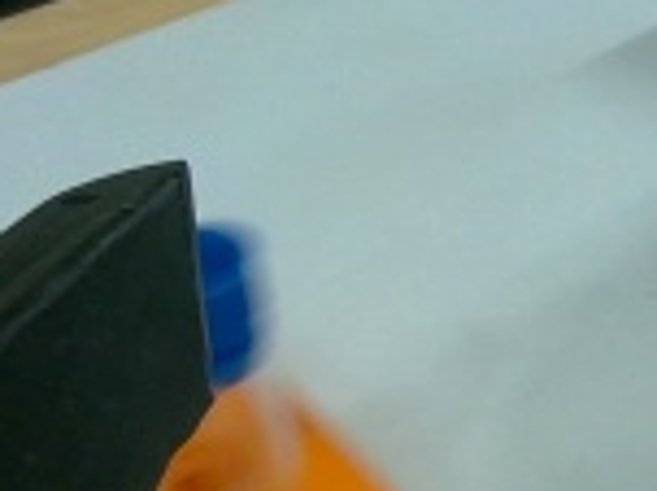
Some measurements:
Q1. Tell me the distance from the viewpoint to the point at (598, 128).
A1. Approximately 13 inches

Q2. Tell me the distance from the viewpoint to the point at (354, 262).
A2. Approximately 12 inches

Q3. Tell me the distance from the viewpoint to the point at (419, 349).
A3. Approximately 11 inches

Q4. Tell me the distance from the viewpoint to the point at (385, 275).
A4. Approximately 12 inches

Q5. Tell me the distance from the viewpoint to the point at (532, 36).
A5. Approximately 15 inches

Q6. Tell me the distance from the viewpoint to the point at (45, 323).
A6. Approximately 3 inches

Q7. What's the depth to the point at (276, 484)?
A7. Approximately 6 inches

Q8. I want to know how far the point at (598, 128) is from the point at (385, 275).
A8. Approximately 4 inches

